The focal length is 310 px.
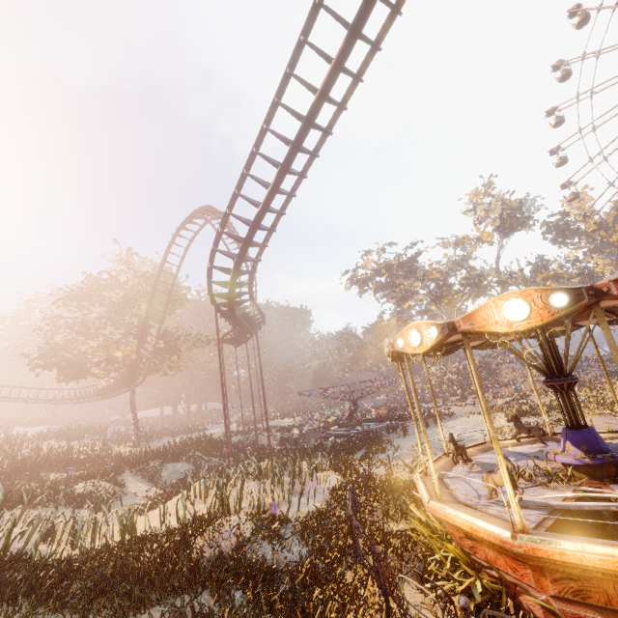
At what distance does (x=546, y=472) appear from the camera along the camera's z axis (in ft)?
24.7

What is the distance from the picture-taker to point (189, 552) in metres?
7.67

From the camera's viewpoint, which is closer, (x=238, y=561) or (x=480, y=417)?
(x=238, y=561)

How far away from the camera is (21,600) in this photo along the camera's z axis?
243 inches

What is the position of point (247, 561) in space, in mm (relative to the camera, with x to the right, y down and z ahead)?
(-1481, 6097, 7461)

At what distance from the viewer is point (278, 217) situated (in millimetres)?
13922

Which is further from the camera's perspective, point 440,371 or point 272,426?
point 440,371

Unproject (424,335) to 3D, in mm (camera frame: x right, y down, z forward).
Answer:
(2408, 554, 6449)

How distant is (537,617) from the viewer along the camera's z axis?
5004 mm

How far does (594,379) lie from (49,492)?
49.5 meters

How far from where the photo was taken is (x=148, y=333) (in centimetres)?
2903

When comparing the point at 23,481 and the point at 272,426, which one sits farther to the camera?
the point at 272,426

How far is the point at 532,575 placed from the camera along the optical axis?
5.04m

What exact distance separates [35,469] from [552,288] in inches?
1135

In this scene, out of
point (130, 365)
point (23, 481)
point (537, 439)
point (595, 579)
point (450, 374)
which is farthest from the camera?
point (450, 374)

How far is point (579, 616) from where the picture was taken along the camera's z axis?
460 cm

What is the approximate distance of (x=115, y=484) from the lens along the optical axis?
17.2 metres

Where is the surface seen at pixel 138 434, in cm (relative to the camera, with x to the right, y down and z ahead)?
(-1768, 1298, 3206)

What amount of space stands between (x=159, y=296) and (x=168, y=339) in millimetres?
4955

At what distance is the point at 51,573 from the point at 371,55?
16.8 m

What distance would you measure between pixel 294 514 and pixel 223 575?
4.46 m

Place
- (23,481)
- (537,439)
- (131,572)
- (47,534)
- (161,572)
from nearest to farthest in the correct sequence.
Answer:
(161,572) → (131,572) → (537,439) → (47,534) → (23,481)

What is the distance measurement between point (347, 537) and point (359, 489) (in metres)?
3.60
